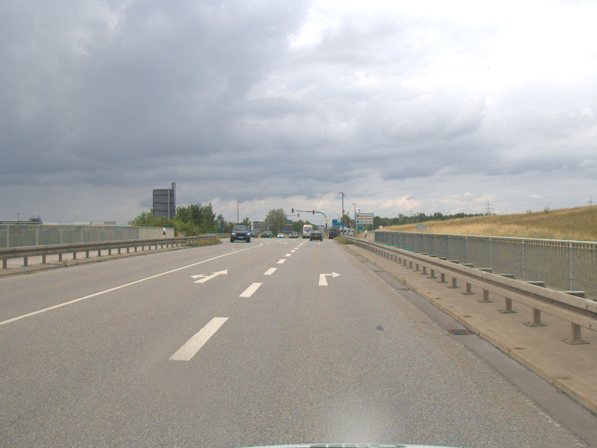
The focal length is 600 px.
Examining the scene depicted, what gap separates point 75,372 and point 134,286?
30.9 ft

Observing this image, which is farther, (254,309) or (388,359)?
(254,309)

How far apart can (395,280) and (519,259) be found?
5840mm

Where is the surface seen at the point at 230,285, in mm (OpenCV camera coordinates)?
(-1780, 1544, 16017)

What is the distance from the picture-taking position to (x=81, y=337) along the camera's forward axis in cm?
849

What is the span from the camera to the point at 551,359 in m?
6.56

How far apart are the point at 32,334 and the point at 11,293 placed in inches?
234

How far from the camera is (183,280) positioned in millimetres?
17518

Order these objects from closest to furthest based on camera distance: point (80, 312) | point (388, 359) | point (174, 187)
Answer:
point (388, 359) → point (80, 312) → point (174, 187)

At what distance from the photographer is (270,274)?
19.9m

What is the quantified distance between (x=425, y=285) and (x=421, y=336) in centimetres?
690

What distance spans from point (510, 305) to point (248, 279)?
31.4ft

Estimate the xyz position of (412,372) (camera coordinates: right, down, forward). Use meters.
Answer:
(1.23, 1.52, 6.42)

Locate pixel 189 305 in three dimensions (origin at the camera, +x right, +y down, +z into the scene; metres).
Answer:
(-2.13, 1.52, 11.93)

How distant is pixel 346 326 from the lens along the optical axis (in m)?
9.42

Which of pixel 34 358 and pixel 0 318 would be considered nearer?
pixel 34 358

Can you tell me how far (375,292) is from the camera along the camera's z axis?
14.4 meters

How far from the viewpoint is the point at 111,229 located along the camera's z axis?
3612 centimetres

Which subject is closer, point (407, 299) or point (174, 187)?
point (407, 299)

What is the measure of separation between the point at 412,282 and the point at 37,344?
1040cm

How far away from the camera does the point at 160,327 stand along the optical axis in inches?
365

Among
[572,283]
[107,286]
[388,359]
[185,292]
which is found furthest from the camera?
[107,286]

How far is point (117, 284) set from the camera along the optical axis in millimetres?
16247
